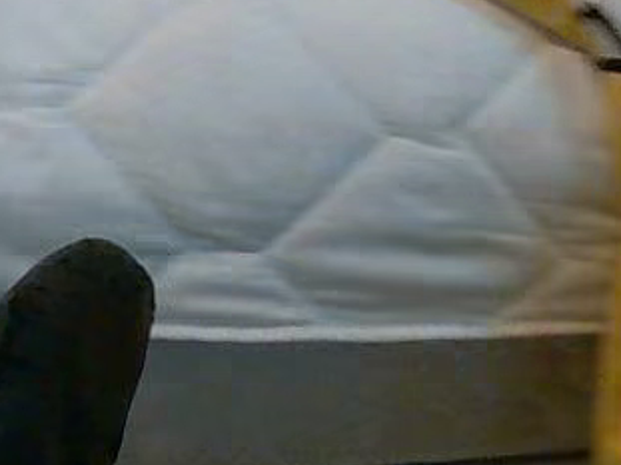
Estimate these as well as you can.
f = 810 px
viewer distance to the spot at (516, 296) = 391 mm
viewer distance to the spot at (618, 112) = 360 mm
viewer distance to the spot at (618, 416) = 387 mm
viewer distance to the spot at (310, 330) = 396 mm
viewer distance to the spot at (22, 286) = 85 mm
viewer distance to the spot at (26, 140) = 366 mm
